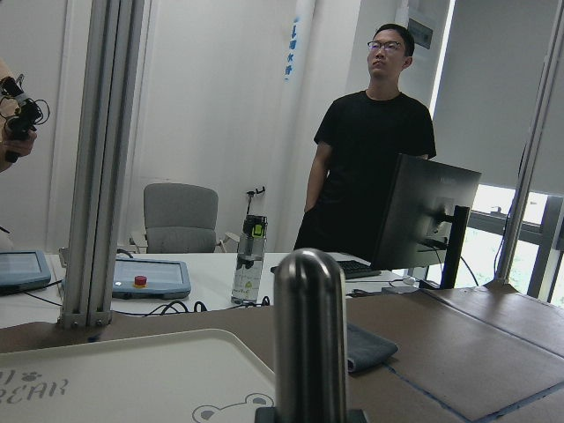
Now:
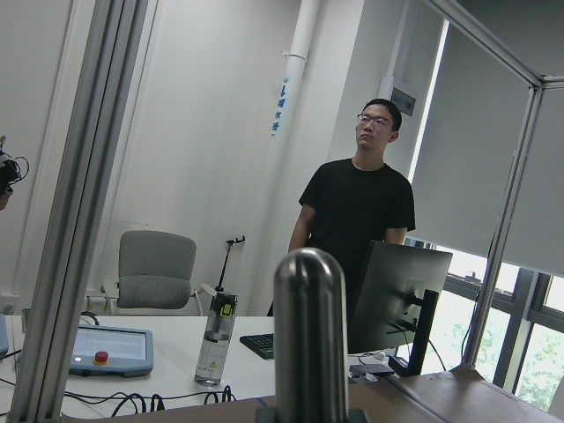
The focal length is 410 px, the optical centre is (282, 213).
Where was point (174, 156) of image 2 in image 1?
[188, 108]
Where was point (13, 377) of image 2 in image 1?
[59, 300]
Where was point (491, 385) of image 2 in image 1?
[525, 296]
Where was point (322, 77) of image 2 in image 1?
[333, 13]
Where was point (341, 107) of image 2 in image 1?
[356, 43]
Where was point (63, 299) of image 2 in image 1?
[103, 193]
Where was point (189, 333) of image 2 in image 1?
[221, 265]
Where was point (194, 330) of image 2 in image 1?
[226, 262]
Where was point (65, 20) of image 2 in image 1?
out of view
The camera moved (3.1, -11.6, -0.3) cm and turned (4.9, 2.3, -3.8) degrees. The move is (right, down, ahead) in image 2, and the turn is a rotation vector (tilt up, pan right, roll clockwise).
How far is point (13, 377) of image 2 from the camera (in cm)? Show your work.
Match in image 1: (59, 300)
Lens distortion: small
With the camera's turn undone = (59, 300) rotated by (-4.9, -2.3, 3.8) degrees = (25, 324)
Shift in y = 324 − 377 = -53 px
Pixels from centre = 324 − 213 = 111 px
Depth = (focal length × move down − pixels from centre × move ahead) / shift = (410 × (-11.6) − 111 × (-0.3)) / (-53) = (-4756 − (-33.3)) / (-53) = -4722.7 / (-53) = 89.1 cm
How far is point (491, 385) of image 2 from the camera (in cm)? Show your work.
Match in image 1: (525, 296)
Lens distortion: small
With the camera's turn undone = (525, 296) rotated by (-4.9, -2.3, 3.8) degrees = (501, 346)
Shift in y = 346 − 385 = -39 px
Pixels from centre = 346 − 213 = 133 px
Depth = (focal length × move down − pixels from centre × move ahead) / shift = (410 × (-11.6) − 133 × (-0.3)) / (-39) = (-4756 − (-39.9)) / (-39) = -4716.1 / (-39) = 120.9 cm
